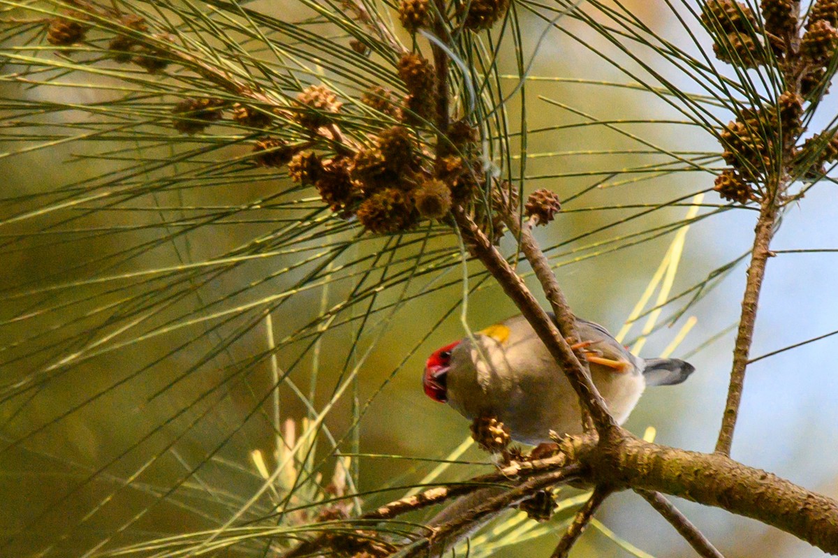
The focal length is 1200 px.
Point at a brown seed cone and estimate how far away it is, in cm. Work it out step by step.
Location: (387, 212)
Edge pixels: (356, 215), (414, 209)
Apparent size = sqrt((414 - 356)**2 + (215 - 209)**2) = 58 px
Real size ~ 1.9 cm
Depth = focal length * real size / apparent size = 1200 * 1.9 / 58 = 39.3 cm
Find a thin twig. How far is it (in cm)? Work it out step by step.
Location: (748, 321)
Edge pixels: (723, 452), (771, 197)
Apparent size = sqrt((771 - 723)**2 + (452 - 197)**2) = 259 px
Real size ~ 9.3 cm
Depth = focal length * real size / apparent size = 1200 * 9.3 / 259 = 43.1 cm
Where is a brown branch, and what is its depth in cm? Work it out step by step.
Location: (440, 496)
Edge pixels: (281, 556), (563, 456)
Apparent size = sqrt((563 - 281)**2 + (556 - 456)**2) = 299 px
Real size ~ 10.6 cm
Depth = focal length * real size / apparent size = 1200 * 10.6 / 299 = 42.5 cm
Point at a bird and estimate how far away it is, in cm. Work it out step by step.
Location: (538, 380)
Edge pixels: (422, 378), (691, 373)
Apparent size = sqrt((691 - 422)**2 + (378 - 373)**2) = 269 px
Real size ~ 12.0 cm
Depth = focal length * real size / apparent size = 1200 * 12.0 / 269 = 53.5 cm
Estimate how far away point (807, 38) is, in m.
0.459
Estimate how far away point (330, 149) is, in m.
0.432
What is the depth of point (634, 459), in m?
0.398
